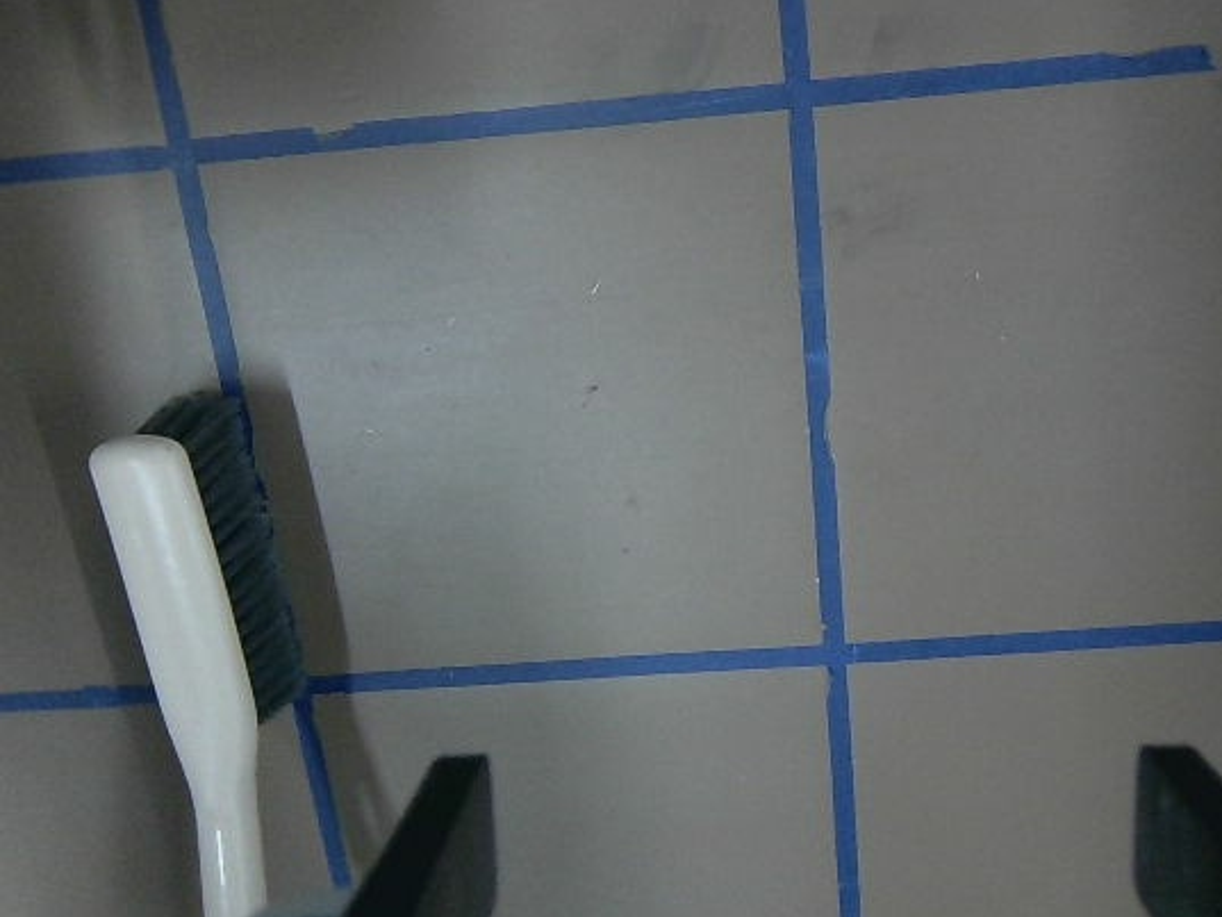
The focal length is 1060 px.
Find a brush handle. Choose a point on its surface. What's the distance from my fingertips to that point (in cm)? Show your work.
Where the fingertips would meet: at (811, 777), depth ≈ 16.0 cm
Brush handle: at (144, 478), depth ≈ 39.4 cm
Forward = object depth - fingertip depth = 39.4 - 16.0 = 23.4 cm
Right of the fingertips ≈ -23.1 cm
Down from the fingertips ≈ -2.7 cm
Distance = sqrt(forward^2 + right^2 + down^2) = sqrt(23.4^2 + (-23.1)^2 + (-2.7)^2) = 33.0 cm
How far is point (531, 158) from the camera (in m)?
0.414
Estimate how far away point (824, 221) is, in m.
0.417
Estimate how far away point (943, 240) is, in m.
0.418
